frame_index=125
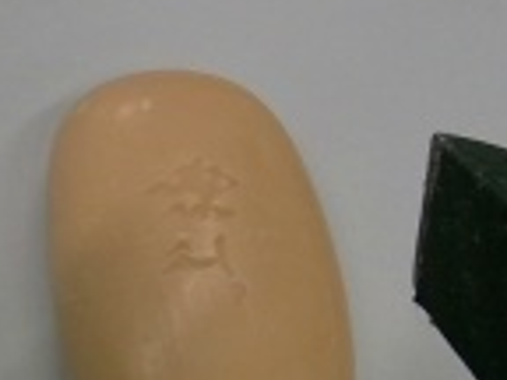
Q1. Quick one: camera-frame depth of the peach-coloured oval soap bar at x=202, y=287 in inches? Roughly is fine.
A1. It's about 6 inches away.

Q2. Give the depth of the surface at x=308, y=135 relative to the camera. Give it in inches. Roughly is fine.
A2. Its depth is about 8 inches.

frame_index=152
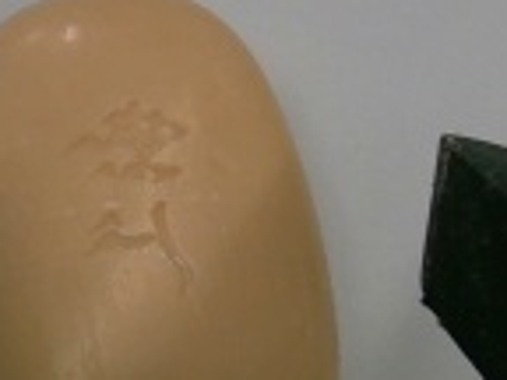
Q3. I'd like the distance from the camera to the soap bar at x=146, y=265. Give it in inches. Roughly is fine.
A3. I'd say 4 inches.

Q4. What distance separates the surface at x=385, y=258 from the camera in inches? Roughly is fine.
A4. About 6 inches from the camera.

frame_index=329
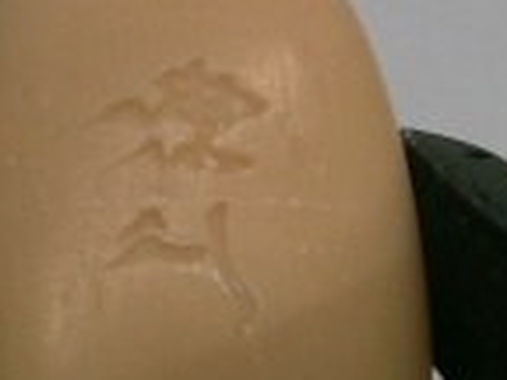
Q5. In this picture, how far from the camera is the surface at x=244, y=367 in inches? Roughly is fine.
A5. The depth is 3 inches.

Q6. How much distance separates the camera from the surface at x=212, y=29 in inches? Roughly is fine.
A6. Around 3 inches.

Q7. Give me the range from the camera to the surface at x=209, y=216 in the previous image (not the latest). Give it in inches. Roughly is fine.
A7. It's 5 inches away.

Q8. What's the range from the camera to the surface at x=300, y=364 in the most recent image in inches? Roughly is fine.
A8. Approximately 3 inches.

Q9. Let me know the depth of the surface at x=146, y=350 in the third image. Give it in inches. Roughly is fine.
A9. It's 3 inches away.

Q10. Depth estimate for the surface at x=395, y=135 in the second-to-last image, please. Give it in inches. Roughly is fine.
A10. Depth: 6 inches.

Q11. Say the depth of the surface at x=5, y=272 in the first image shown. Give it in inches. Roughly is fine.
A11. Approximately 6 inches.

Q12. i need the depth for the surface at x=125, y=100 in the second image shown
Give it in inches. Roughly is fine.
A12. I'd estimate 5 inches.

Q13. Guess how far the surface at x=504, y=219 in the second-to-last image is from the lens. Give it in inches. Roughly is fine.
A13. Depth: 4 inches.

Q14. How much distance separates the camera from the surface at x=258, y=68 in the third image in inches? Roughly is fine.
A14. I'd estimate 3 inches.

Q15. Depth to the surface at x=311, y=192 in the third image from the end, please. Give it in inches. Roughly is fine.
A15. Roughly 7 inches.

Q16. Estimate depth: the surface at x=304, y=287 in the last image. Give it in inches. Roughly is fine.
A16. It's 3 inches away.

